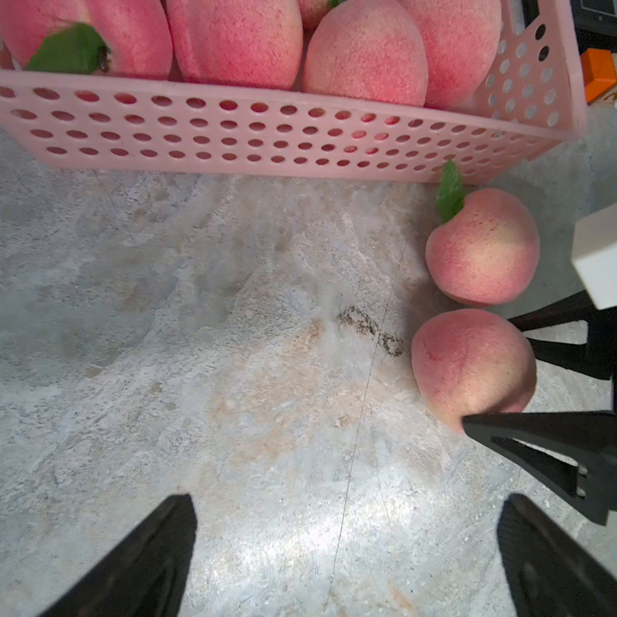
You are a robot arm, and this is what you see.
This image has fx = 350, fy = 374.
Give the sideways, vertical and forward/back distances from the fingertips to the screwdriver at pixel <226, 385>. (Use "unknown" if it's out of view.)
unknown
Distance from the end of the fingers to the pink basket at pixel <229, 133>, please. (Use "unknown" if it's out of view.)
around 17.3 centimetres
